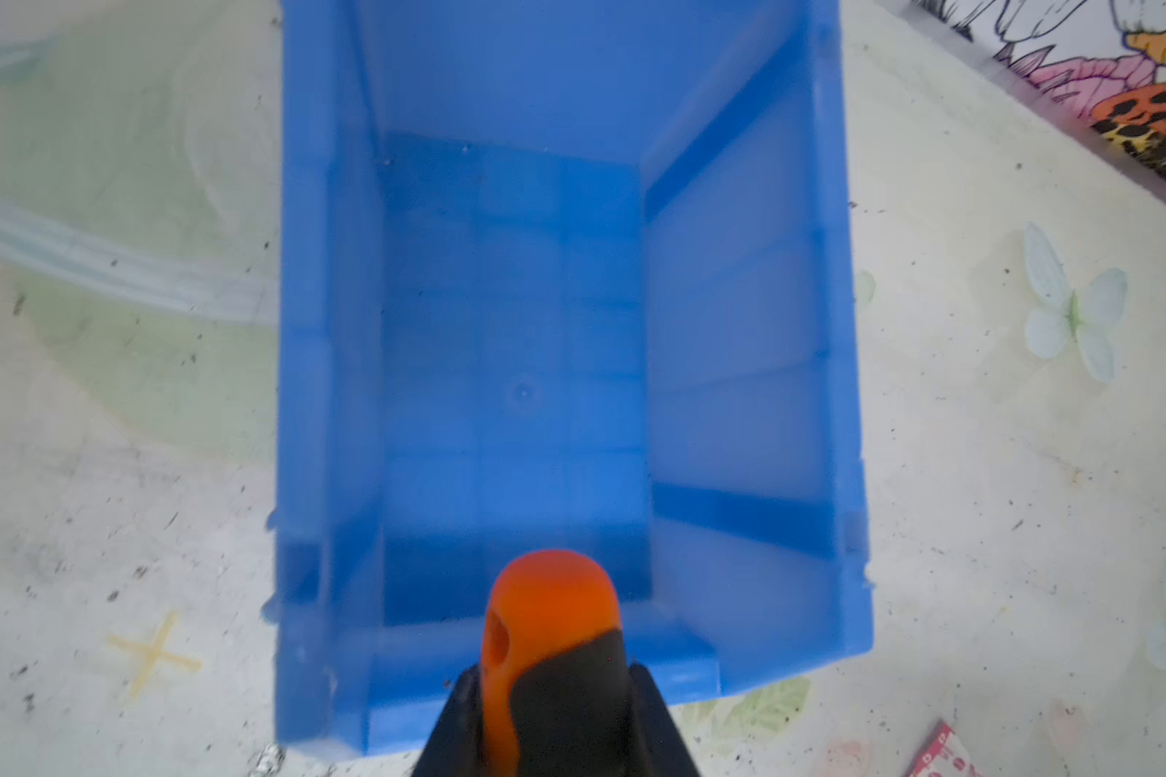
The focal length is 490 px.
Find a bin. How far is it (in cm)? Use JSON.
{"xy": [742, 340], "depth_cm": 17.6}
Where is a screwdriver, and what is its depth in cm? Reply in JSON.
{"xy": [553, 604], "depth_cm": 7.3}
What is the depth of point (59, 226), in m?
0.189
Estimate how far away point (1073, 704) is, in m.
0.312
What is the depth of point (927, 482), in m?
0.292
